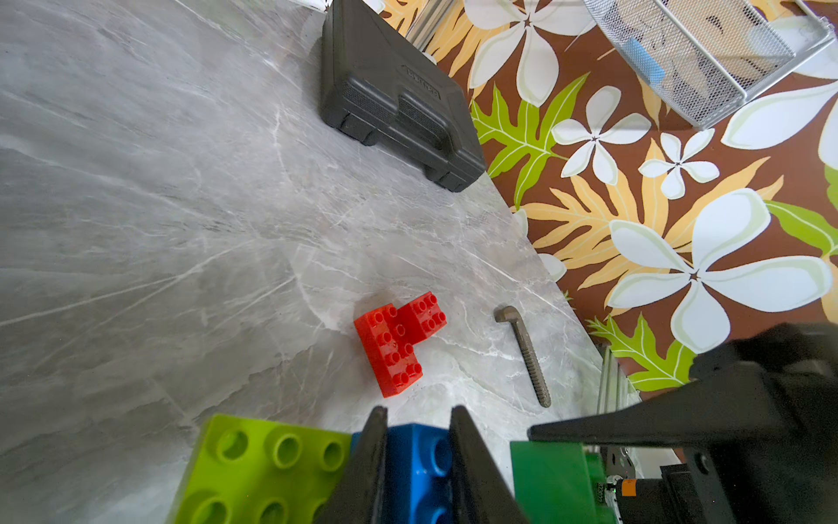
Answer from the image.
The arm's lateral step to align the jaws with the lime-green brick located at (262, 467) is 4.2 centimeters to the left.
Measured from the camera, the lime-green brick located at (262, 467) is 8.0 centimeters away.
